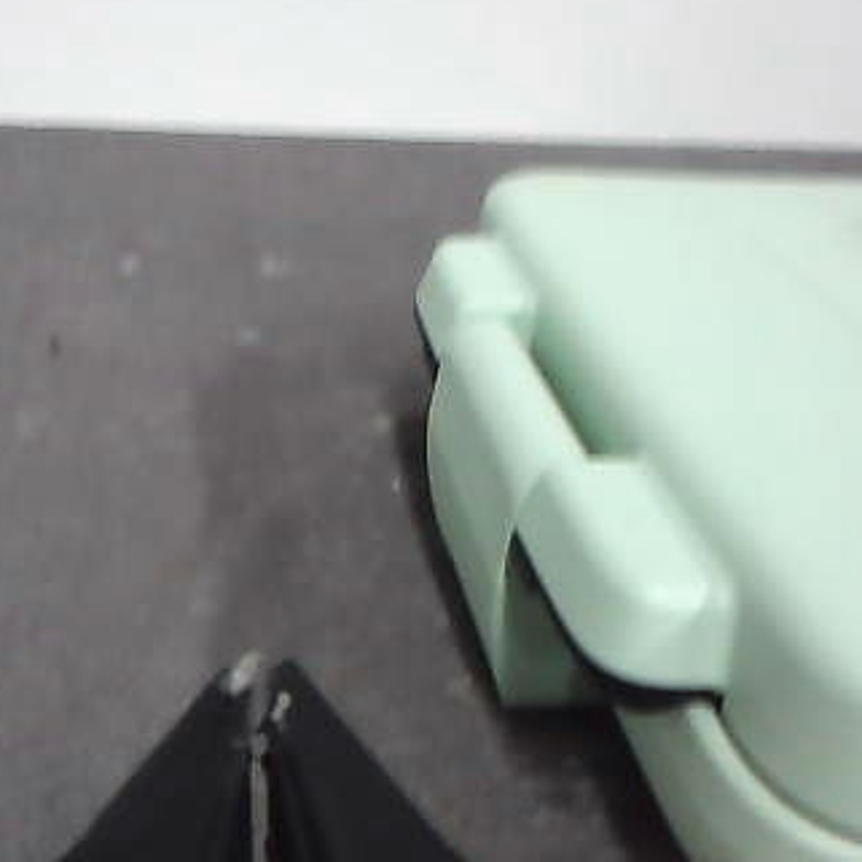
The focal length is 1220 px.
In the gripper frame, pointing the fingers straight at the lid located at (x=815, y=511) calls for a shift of 0.106 metres right and 0.030 metres down.
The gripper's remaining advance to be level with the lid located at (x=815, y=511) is 0.109 metres.
